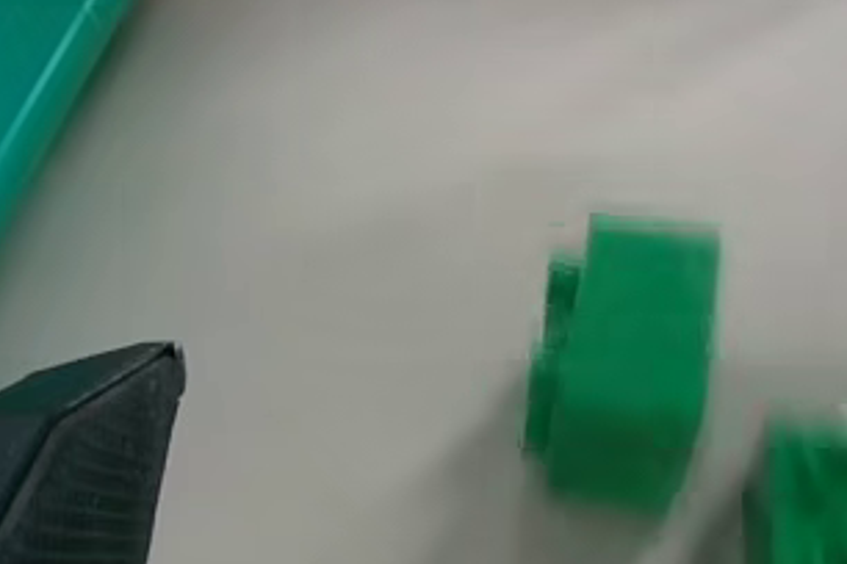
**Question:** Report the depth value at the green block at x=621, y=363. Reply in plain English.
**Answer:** Depth: 14.4 cm.

